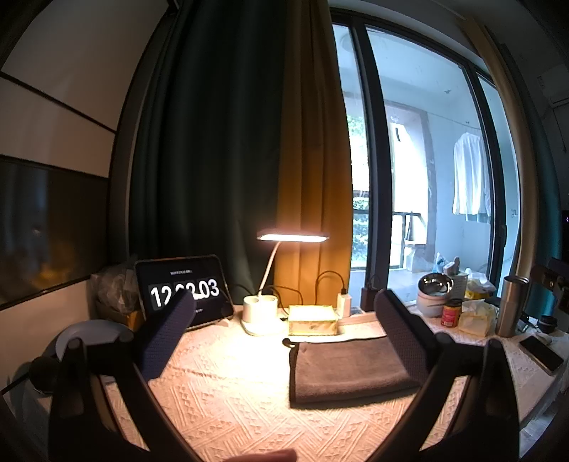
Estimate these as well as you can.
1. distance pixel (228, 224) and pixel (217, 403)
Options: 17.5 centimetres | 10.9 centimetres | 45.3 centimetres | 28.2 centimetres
45.3 centimetres
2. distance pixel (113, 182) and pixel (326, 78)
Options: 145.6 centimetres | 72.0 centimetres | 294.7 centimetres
72.0 centimetres
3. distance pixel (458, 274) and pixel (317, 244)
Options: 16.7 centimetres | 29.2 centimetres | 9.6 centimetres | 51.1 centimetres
51.1 centimetres
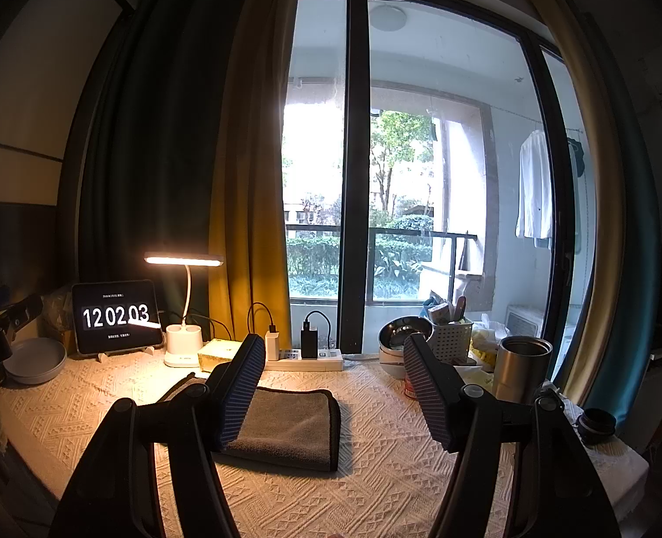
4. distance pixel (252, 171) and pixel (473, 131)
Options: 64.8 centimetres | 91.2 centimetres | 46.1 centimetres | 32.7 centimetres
91.2 centimetres
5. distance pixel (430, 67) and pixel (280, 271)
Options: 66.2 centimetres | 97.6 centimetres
97.6 centimetres
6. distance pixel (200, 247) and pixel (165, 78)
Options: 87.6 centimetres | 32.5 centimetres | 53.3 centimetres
53.3 centimetres
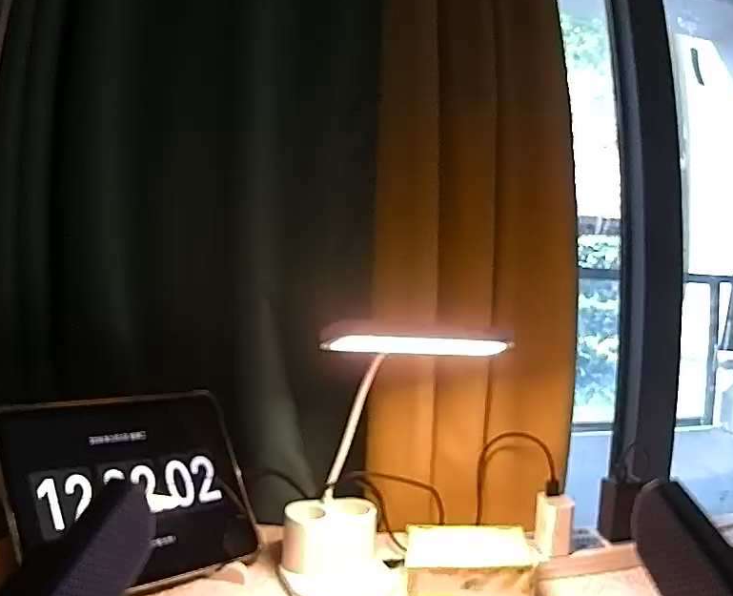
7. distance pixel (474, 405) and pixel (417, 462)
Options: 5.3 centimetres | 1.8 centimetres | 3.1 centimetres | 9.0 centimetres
9.0 centimetres
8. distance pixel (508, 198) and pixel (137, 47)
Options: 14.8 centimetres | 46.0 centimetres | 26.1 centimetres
46.0 centimetres
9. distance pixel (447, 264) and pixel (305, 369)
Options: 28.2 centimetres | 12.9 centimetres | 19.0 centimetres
19.0 centimetres
